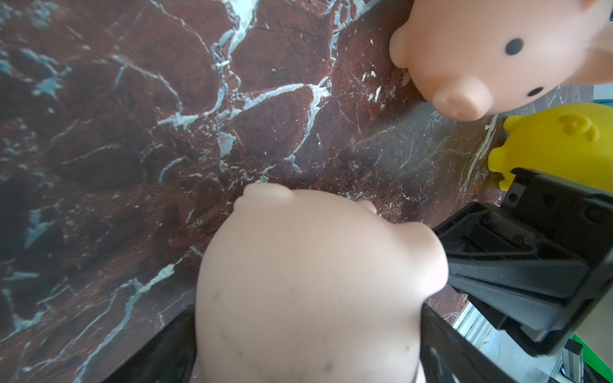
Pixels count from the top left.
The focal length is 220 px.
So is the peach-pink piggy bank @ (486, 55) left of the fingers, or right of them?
Right
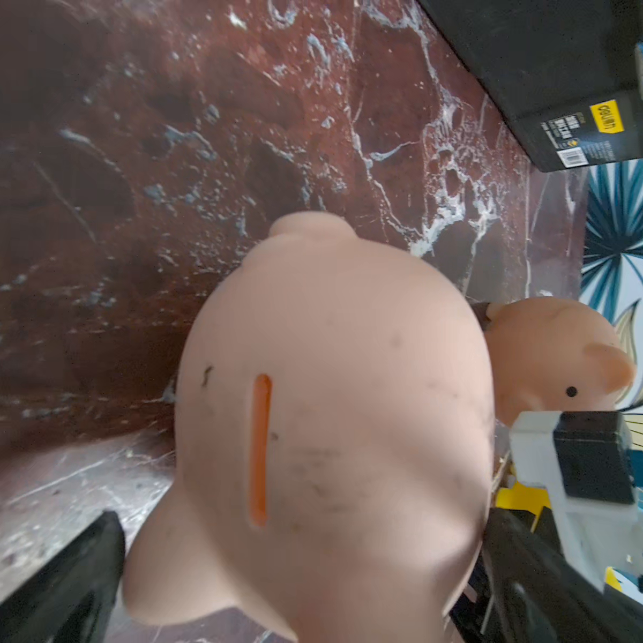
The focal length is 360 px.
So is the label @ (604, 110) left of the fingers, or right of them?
Right
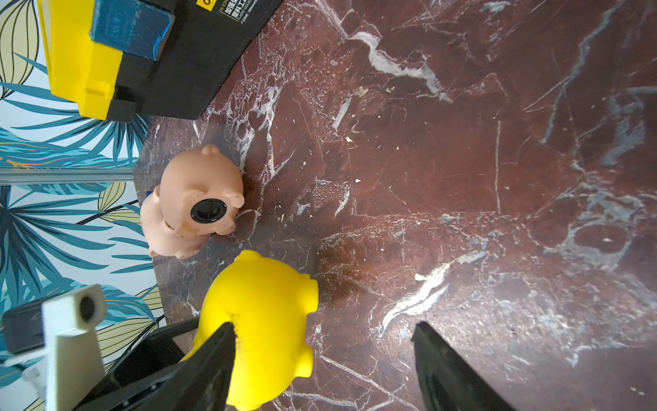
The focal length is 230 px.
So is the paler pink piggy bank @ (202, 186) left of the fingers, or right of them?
Left
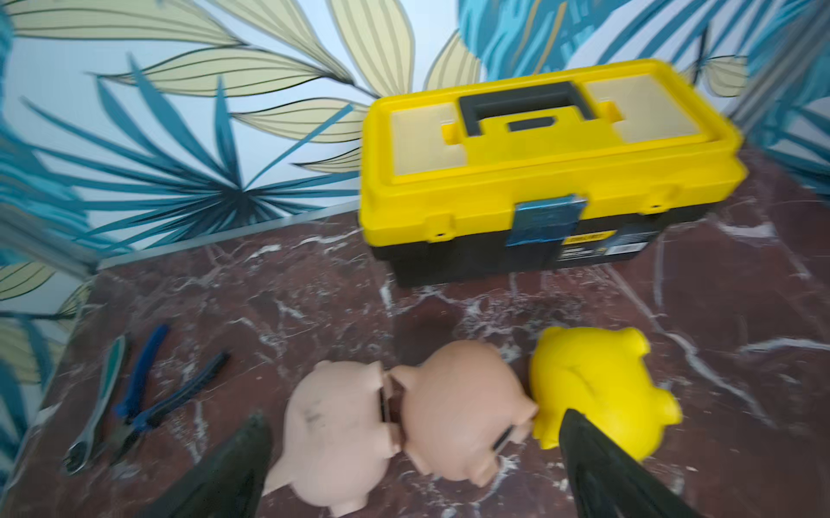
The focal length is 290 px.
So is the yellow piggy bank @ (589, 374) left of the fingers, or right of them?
Right
